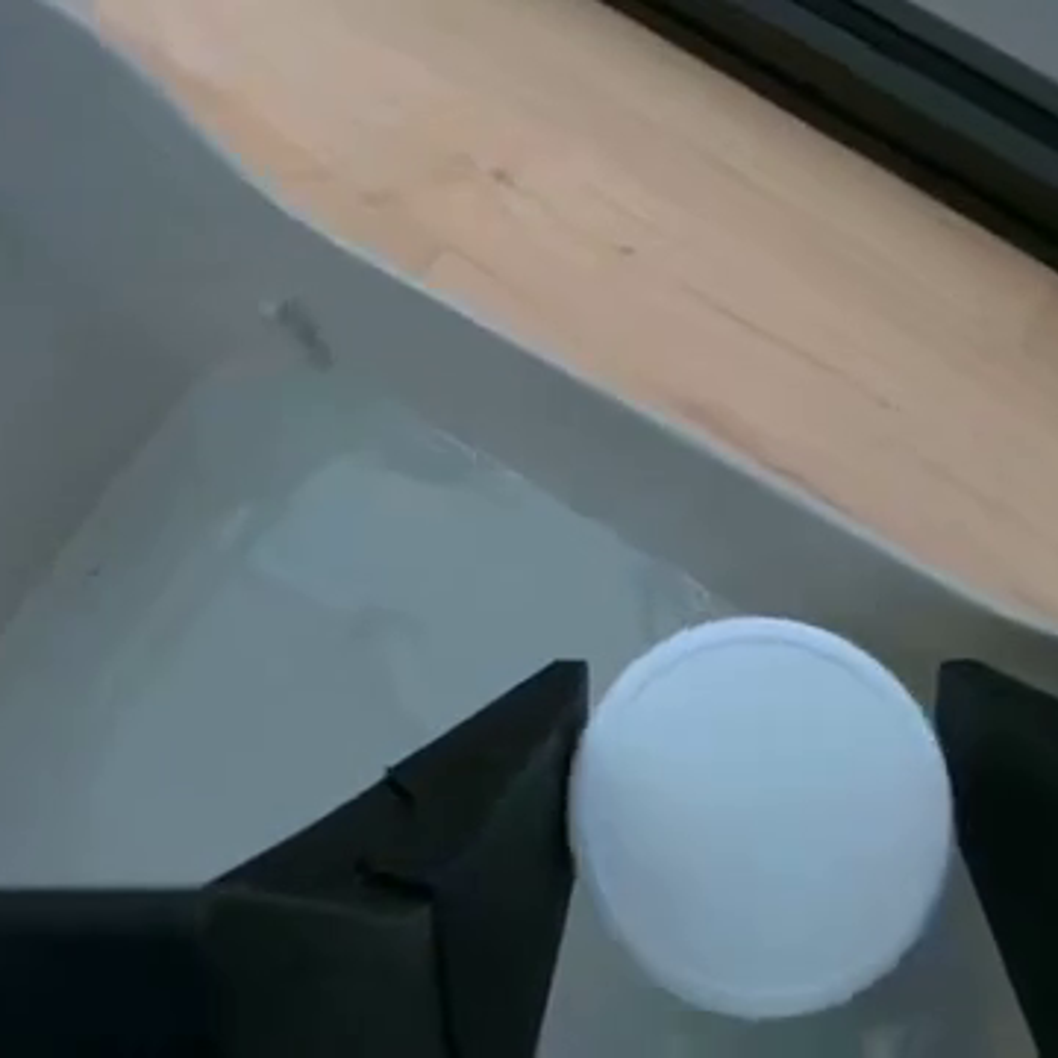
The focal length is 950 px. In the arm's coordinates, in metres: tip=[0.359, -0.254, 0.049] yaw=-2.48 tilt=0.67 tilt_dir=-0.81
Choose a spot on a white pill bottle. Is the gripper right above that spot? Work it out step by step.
White pill bottle: pixel (759, 809)
Spot straight below the gripper: (759, 697)
Error right in the picture ~ 0.000 m
Error up in the picture ~ -0.014 m
Picture right, in the arm's axes = (cos(yaw), sin(yaw)) = (cos(-2.48), sin(-2.48)) = (-0.789, -0.614)
Picture up, in the arm's axes = (-sin(yaw), cos(yaw)) = (0.614, -0.789)
Move = error right * picture right + error up * picture up = 0.000 * (-0.789, -0.614) + (-0.014) * (0.614, -0.789) = (-0.009, 0.011) m
Target = tip + move = (0.359, -0.254) + (-0.009, 0.011) = (0.350, -0.243) m
Length of the move = sqrt((-0.009)**2 + 0.011**2) = 0.014 m
Lined up (within 0.02 m)? 0.014 < 0.02, so yes
